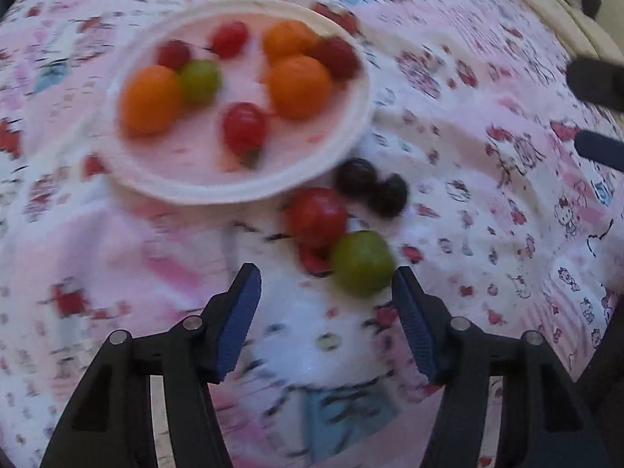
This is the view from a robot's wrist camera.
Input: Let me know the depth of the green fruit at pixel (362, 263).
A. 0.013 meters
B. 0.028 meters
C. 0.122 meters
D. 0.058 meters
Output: C.
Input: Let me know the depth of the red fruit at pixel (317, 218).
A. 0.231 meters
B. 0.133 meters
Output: B.
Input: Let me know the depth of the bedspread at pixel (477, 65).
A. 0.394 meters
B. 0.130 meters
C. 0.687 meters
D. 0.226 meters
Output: D.
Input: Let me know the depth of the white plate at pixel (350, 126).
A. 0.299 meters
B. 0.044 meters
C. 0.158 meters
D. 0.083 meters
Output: C.
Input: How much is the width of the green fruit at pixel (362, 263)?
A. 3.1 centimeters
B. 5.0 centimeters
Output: A.
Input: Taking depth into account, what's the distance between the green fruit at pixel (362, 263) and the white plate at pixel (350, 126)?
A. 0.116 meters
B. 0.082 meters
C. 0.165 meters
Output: B.
